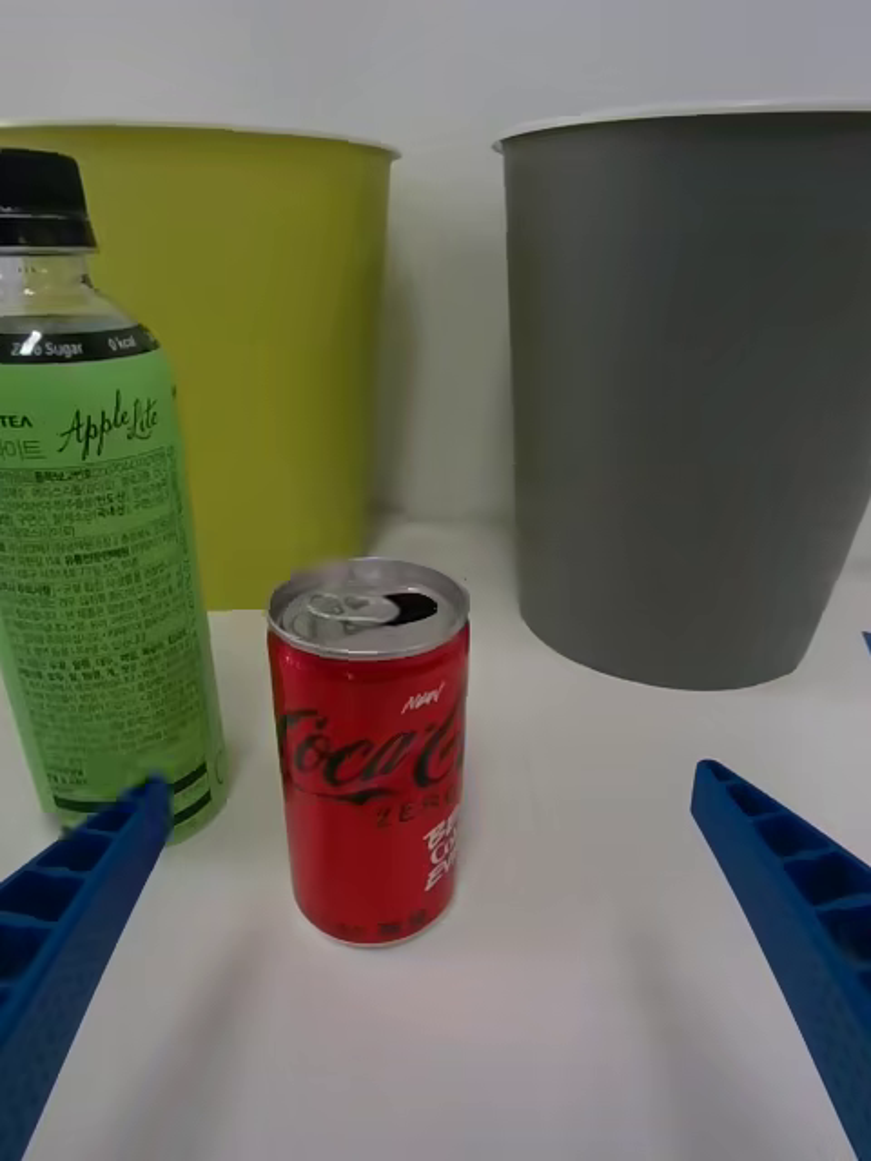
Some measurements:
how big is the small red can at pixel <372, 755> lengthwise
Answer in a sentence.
End to end, the small red can at pixel <372, 755> spans about 4.4 inches.
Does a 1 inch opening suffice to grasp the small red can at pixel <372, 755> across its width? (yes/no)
no
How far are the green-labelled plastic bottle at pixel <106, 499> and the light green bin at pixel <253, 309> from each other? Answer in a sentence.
The distance from the green-labelled plastic bottle at pixel <106, 499> to the light green bin at pixel <253, 309> is 6.9 inches.
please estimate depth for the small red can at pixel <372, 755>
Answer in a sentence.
Relative to the camera, the small red can at pixel <372, 755> sits at a depth of 6.9 inches.
